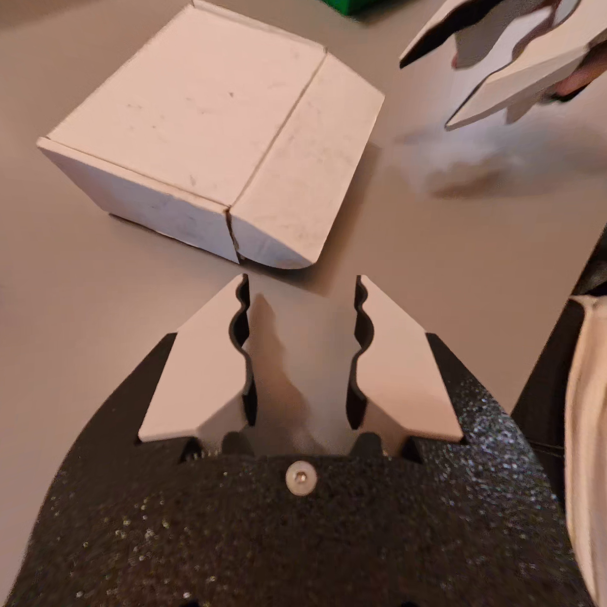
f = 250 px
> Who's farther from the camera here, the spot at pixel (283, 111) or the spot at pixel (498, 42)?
The spot at pixel (498, 42).
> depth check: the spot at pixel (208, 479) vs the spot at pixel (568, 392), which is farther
The spot at pixel (568, 392).
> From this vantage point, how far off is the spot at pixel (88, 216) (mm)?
178 mm.
